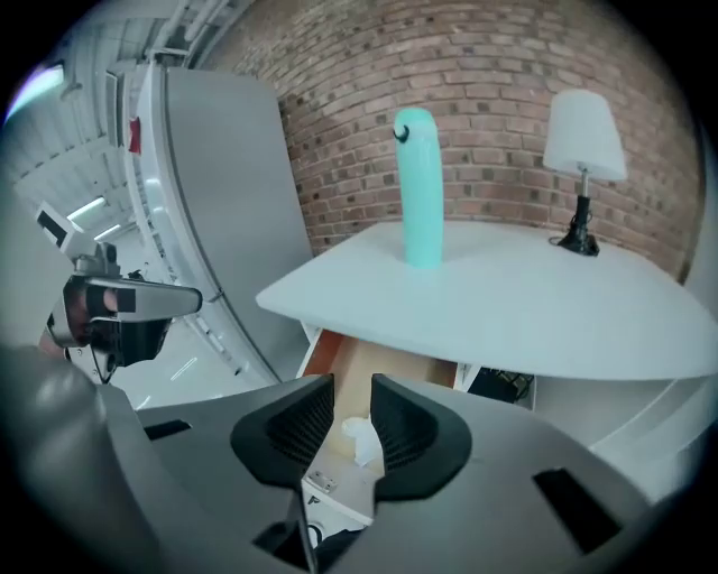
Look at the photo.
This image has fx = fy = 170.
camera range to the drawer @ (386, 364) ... 366 millimeters
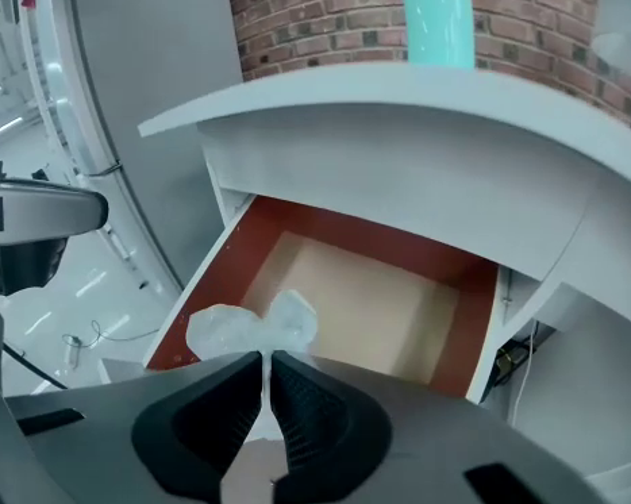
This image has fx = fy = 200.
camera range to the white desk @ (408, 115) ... 93 millimeters
